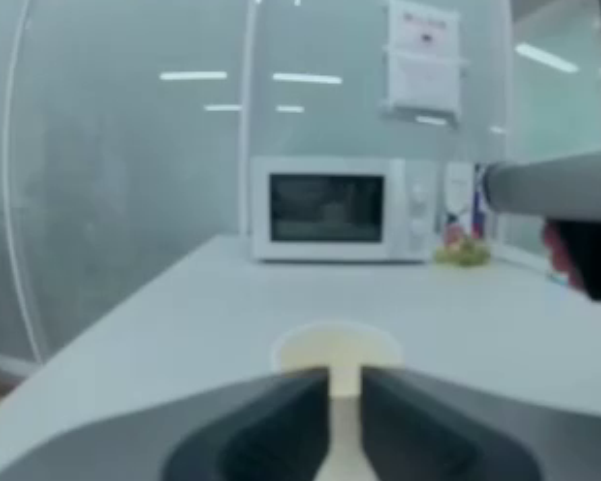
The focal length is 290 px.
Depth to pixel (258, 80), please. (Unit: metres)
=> Its depth is about 0.950 metres.
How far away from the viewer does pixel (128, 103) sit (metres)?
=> Pixel (128, 103) sits about 0.949 metres away.
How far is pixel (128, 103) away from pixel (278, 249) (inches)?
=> approx 32.4 inches
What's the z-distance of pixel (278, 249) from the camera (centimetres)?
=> I'd estimate 66.6 centimetres.
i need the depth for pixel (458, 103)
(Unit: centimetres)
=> Looks like 97.3 centimetres.
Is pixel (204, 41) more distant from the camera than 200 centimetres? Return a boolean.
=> False
